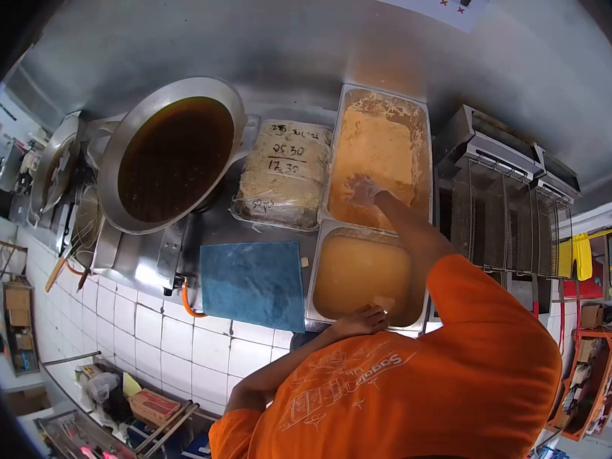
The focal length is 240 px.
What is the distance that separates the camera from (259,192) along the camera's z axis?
71.6 centimetres

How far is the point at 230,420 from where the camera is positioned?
288 millimetres

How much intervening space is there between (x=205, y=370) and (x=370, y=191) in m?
1.674

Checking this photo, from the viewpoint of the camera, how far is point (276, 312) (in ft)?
2.280

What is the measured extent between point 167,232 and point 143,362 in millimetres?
1623

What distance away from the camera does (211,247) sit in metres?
0.743

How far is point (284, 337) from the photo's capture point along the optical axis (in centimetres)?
145.1

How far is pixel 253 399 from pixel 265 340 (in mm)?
1168

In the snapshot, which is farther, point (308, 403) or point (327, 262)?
point (327, 262)

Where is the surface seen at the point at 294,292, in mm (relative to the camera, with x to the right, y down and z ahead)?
(-36, 194, 707)

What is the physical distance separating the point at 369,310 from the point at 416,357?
28.4cm

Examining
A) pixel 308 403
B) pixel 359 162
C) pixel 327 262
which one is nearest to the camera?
pixel 308 403

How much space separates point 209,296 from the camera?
2.321ft

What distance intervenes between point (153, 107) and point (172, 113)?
0.103 metres

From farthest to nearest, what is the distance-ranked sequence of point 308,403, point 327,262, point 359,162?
point 359,162 > point 327,262 > point 308,403

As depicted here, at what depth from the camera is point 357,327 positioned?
0.505 m

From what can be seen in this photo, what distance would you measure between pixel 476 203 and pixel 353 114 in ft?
1.968

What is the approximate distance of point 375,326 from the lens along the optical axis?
506mm

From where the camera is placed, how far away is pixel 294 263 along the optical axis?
2.382 ft

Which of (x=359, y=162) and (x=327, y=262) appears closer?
(x=327, y=262)

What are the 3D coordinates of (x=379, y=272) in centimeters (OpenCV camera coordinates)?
(22.3, 13.1, 68.3)

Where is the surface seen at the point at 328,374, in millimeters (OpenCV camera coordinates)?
(33, 240, 335)
